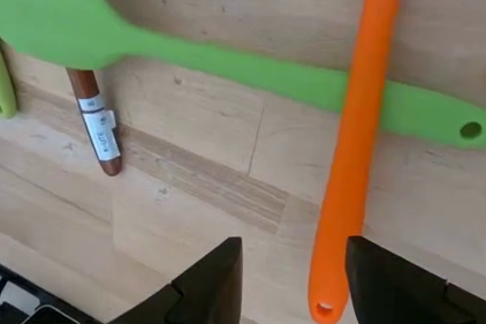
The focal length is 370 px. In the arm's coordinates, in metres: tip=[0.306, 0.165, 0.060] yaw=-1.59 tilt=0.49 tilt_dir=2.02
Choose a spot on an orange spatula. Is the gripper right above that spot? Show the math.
Orange spatula: at (350, 151)
Where the gripper would land: (326, 193)
Gap right in the image ~ 0.006 m
Gap up in the image ~ 0.017 m
Image right, in the arm's axes = (cos(yaw), sin(yaw)) = (cos(-1.59), sin(-1.59)) = (-0.019, -1.000)
Image up, in the arm's axes = (-sin(yaw), cos(yaw)) = (1.000, -0.019)
Move = gap right * image right + gap up * image up = 0.006 * (-0.019, -1.000) + 0.017 * (1.000, -0.019) = (0.017, -0.006) m
Target = tip + move = (0.306, 0.165) + (0.017, -0.006) = (0.323, 0.159) m
Length of the move = sqrt(0.017**2 + (-0.006)**2) = 0.018 m
Lined up (within 0.02 m)? 0.018 < 0.02, so yes
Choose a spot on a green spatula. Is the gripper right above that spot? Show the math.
Green spatula: at (175, 47)
Where the gripper would land: (326, 193)
Gap right in the image ~ -0.066 m
Gap up in the image ~ 0.044 m
Image right, in the arm's axes = (cos(yaw), sin(yaw)) = (cos(-1.59), sin(-1.59)) = (-0.019, -1.000)
Image up, in the arm's axes = (-sin(yaw), cos(yaw)) = (1.000, -0.019)
Move = gap right * image right + gap up * image up = -0.066 * (-0.019, -1.000) + 0.044 * (1.000, -0.019) = (0.045, 0.065) m
Target = tip + move = (0.306, 0.165) + (0.045, 0.065) = (0.351, 0.230) m
Length of the move = sqrt(0.045**2 + 0.065**2) = 0.079 m
Lined up (within 0.02 m)? 0.079 >= 0.02, so no
